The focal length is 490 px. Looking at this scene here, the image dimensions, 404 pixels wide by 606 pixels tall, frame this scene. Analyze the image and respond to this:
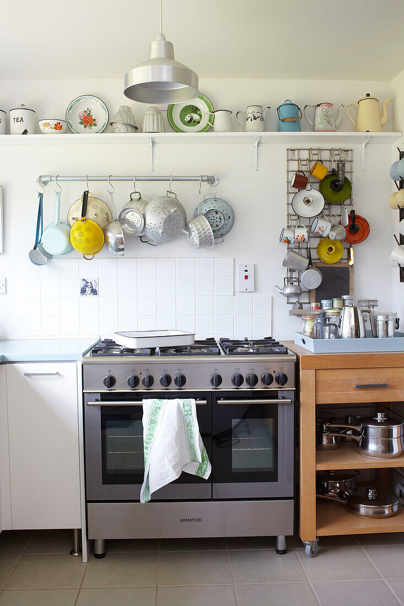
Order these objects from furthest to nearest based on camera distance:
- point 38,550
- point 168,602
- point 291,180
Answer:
1. point 291,180
2. point 38,550
3. point 168,602

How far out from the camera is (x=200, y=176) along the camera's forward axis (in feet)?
8.78

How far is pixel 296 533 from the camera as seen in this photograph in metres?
2.41

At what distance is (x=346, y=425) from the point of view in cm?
246

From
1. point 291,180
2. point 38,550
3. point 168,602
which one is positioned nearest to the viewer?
point 168,602

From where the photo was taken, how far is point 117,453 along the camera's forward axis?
2.18 m

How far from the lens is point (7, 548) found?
2285mm

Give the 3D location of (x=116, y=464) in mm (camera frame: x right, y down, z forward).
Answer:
(-385, 721, 2182)

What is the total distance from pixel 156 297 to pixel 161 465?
1.02 metres

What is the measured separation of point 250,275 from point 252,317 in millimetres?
245

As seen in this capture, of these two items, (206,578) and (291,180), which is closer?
(206,578)

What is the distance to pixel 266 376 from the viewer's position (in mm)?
2143

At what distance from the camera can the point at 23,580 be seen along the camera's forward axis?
2.03 meters

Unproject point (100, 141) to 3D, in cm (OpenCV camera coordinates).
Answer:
(-56, -89, 269)

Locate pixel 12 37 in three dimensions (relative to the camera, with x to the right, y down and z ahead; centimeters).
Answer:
(-89, -126, 230)

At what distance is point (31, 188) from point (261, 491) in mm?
2020

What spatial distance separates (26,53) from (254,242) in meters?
1.54

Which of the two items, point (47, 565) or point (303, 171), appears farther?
point (303, 171)

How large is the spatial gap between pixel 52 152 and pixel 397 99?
198 cm

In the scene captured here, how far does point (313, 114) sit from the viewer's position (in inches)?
111

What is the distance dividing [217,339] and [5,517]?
4.52 ft

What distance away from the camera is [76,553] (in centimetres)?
222

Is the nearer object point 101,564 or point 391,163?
point 101,564
